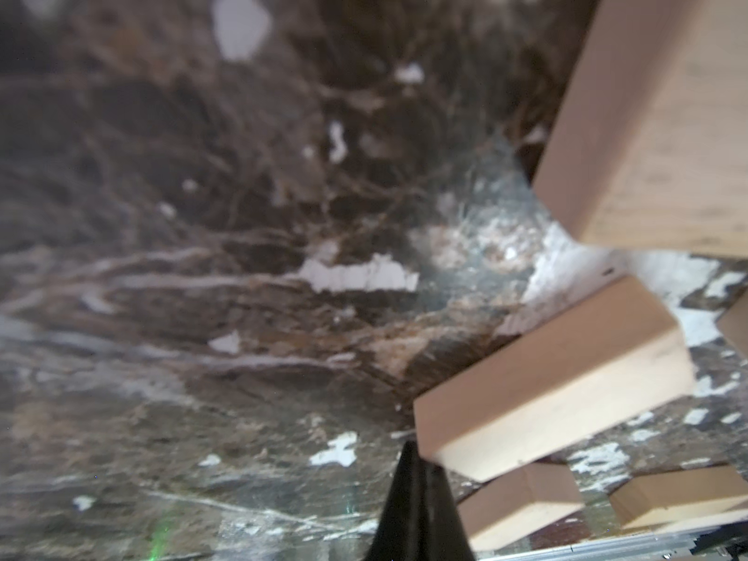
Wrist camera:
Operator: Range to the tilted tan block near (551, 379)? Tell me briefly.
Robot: In camera coordinates, the tilted tan block near (551, 379) has a depth of 6.5 cm.
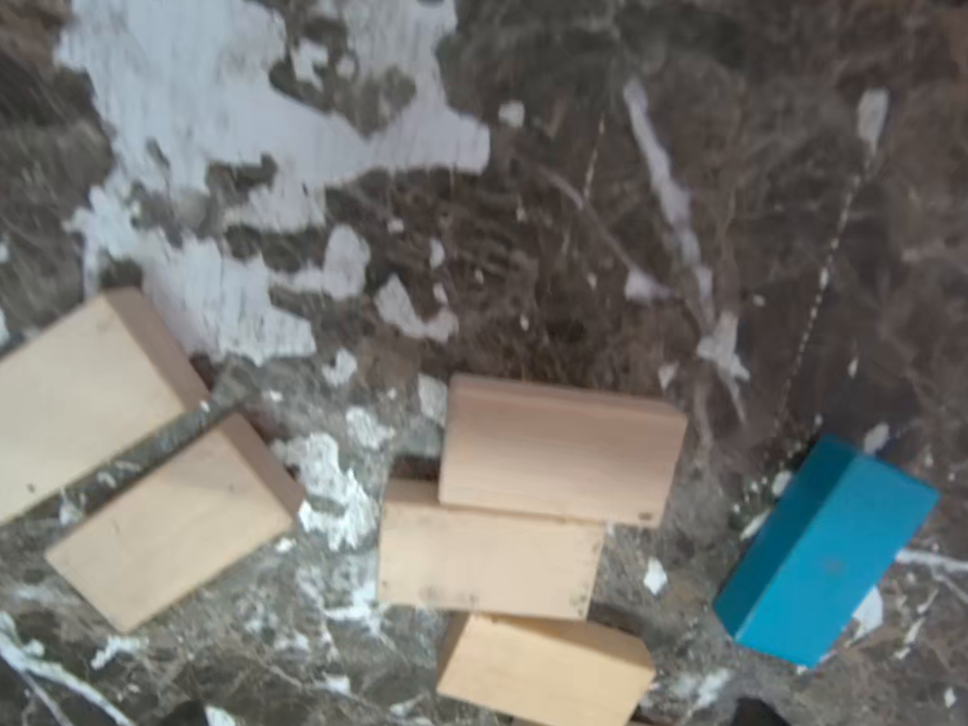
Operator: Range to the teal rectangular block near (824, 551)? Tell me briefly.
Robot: In camera coordinates, the teal rectangular block near (824, 551) has a depth of 14.5 cm.
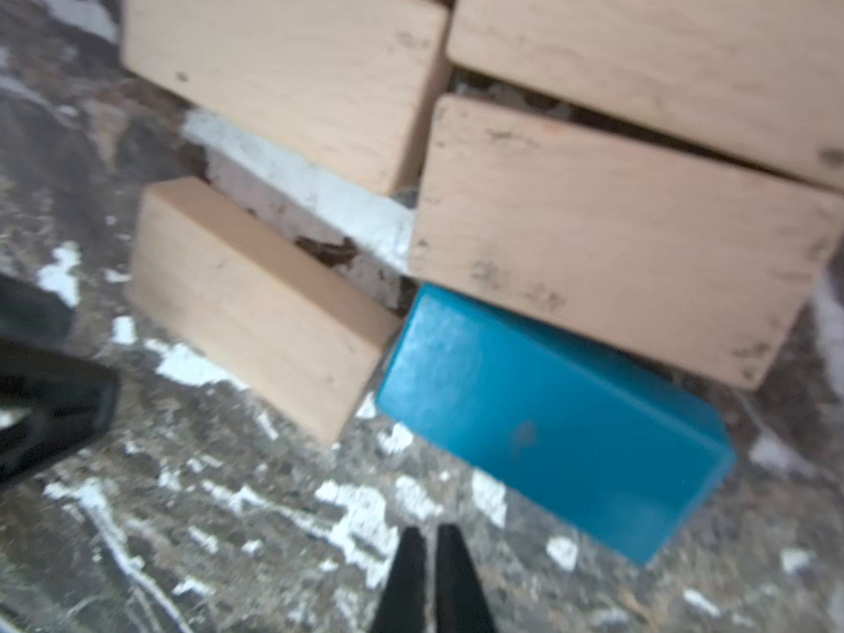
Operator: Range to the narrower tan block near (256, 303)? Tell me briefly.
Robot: In camera coordinates, the narrower tan block near (256, 303) has a depth of 9.8 cm.
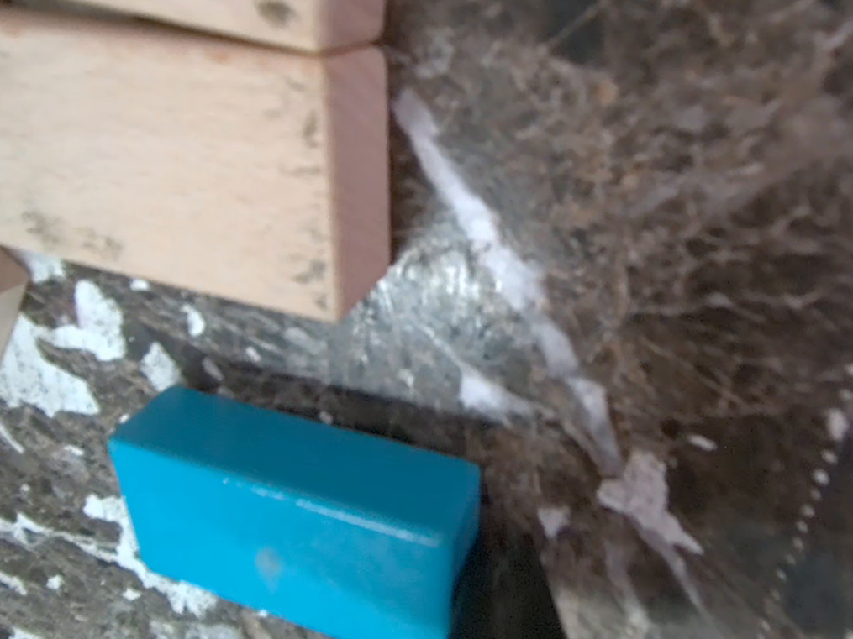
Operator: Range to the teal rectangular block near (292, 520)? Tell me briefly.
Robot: In camera coordinates, the teal rectangular block near (292, 520) has a depth of 8.4 cm.
